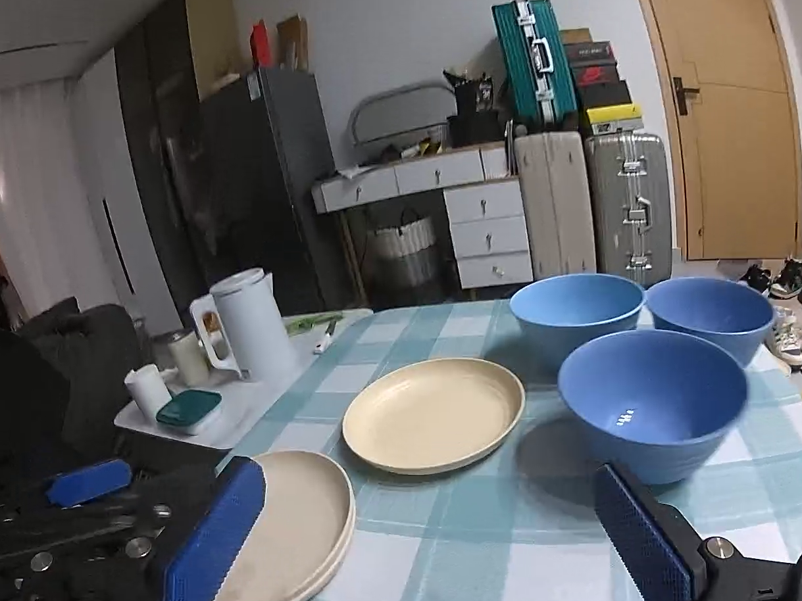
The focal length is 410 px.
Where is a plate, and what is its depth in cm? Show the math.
Pixel: (437, 415)
Opposite edges: (344, 439), (524, 394)
Apparent span = √((524 - 344)² + (439 - 394)²) = 186 px
Actual span ≈ 20.0 cm
Distance = focal length · actual span / apparent span = 410 · 20.0 / 186 = 44.1 cm
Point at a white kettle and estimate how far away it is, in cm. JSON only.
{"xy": [243, 300], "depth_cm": 77.4}
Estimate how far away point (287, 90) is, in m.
1.73
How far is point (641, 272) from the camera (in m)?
1.61
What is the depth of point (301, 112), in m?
1.86
